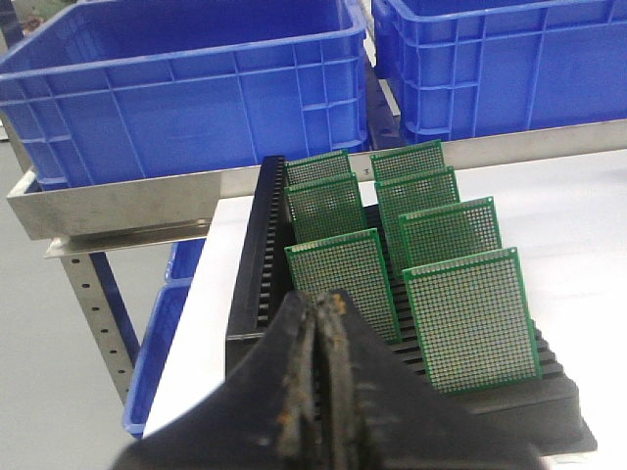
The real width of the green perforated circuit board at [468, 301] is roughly 5.9 cm.
